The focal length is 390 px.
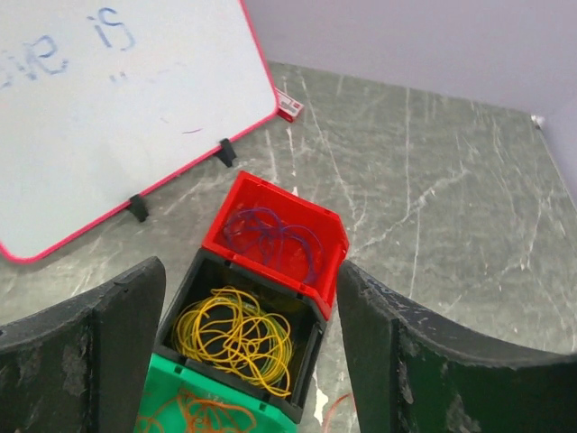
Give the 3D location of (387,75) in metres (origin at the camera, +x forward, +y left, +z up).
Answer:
(0.790, -0.196, 0.282)

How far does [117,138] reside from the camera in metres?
0.459

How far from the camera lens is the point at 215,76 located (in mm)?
529

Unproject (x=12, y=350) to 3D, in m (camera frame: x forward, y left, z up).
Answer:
(0.059, 0.044, -0.021)

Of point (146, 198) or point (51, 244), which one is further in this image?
point (146, 198)

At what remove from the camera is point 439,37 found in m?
0.725

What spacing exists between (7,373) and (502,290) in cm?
71.2

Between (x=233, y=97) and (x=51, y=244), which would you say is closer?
(x=51, y=244)

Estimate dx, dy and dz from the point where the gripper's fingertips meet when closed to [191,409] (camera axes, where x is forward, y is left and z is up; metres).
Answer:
(0.263, 0.090, -0.191)

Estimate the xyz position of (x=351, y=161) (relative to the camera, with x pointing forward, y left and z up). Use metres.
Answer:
(0.670, -0.105, 0.094)

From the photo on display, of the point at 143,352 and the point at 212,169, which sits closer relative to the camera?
the point at 143,352

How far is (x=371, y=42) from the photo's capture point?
2.368ft

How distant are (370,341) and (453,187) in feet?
2.244

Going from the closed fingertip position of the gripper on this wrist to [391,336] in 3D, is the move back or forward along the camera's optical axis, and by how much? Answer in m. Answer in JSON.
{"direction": "back", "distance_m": 0.062}

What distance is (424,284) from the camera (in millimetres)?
600

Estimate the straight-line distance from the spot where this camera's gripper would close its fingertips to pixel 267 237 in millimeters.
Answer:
395

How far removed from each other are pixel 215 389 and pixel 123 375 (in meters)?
0.289

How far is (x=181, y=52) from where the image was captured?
0.494m

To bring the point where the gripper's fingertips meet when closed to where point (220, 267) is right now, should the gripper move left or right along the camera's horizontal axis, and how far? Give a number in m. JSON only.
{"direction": "left", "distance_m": 0.061}

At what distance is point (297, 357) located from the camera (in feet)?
1.494

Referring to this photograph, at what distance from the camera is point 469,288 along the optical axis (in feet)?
2.049

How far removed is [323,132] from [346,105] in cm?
9.2

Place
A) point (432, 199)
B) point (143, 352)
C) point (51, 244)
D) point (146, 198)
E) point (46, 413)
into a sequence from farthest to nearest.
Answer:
point (432, 199), point (146, 198), point (51, 244), point (143, 352), point (46, 413)

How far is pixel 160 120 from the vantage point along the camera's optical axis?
48.9cm

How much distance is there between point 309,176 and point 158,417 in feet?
1.295

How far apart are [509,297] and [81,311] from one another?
695 mm

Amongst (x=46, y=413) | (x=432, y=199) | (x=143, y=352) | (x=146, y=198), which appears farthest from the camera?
(x=432, y=199)
